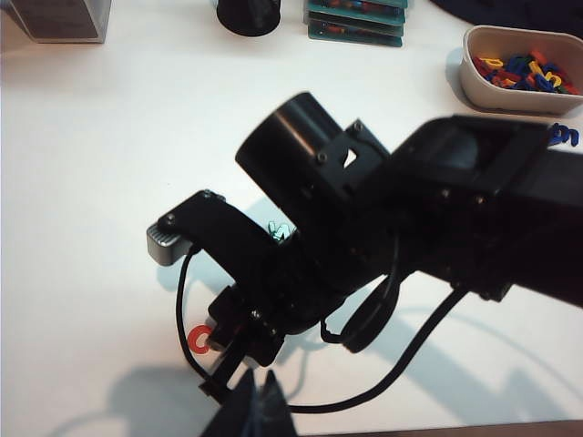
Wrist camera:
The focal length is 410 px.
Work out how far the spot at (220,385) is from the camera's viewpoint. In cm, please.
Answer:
23.9 cm
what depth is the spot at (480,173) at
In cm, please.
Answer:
16.1 cm
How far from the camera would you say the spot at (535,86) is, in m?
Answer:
0.535 m
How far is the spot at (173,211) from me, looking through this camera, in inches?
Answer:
11.1 in
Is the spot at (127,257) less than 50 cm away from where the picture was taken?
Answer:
yep
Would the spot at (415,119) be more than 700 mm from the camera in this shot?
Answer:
nope
